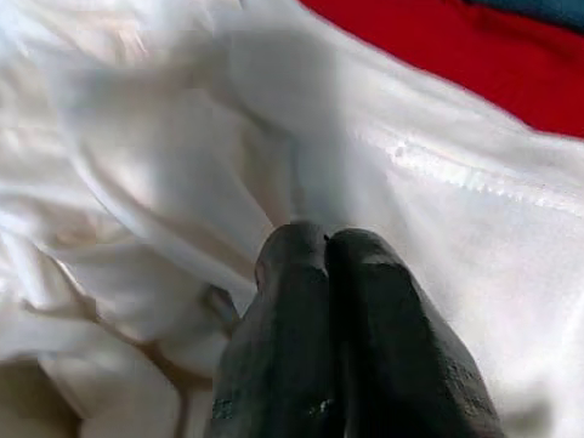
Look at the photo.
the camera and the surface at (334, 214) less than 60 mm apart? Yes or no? No.
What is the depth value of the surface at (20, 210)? Approximately 137 mm.
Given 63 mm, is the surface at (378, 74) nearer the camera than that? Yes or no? No.
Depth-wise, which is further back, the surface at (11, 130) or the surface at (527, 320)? The surface at (11, 130).
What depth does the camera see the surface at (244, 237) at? Approximately 131 mm.
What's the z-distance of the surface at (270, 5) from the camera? Approximately 166 mm.
